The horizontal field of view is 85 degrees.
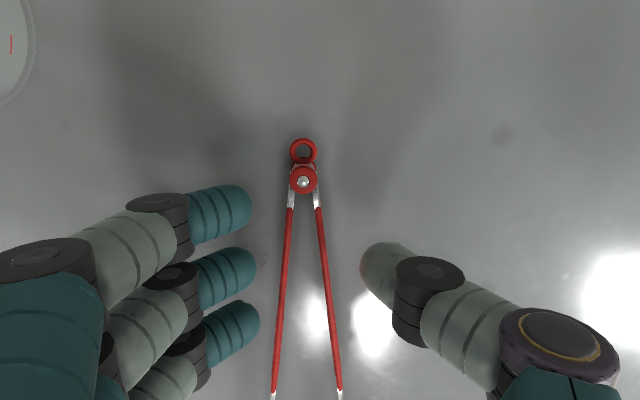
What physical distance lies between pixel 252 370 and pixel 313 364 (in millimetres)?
48

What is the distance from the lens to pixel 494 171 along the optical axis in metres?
0.226

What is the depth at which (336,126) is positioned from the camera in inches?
8.35

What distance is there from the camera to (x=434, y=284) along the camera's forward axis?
152 mm

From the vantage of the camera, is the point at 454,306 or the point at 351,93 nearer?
the point at 454,306

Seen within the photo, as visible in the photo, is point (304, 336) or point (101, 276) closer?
point (101, 276)

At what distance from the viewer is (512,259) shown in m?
0.249

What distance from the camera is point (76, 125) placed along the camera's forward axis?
20.6cm

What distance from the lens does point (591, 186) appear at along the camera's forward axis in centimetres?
23.3

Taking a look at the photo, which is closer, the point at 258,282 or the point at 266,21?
the point at 266,21

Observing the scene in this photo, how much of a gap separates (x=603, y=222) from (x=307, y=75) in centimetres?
22.6

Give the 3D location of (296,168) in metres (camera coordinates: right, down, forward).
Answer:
(-0.013, -0.017, 0.191)

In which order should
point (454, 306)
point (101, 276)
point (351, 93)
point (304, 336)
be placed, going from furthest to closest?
point (304, 336)
point (351, 93)
point (454, 306)
point (101, 276)

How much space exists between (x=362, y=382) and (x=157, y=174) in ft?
0.728

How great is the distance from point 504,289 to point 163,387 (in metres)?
0.231

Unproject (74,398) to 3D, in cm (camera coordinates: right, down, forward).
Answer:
(-4.7, 3.8, 6.7)

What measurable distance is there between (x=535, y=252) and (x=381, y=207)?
0.118 metres

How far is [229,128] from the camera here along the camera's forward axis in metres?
0.210

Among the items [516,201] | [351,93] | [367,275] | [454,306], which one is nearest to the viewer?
[454,306]

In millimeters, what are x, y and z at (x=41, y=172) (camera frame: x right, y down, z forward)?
(-171, -17, 214)

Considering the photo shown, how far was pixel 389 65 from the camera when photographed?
0.662 feet

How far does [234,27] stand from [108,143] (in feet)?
0.336

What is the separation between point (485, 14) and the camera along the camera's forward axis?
0.195m
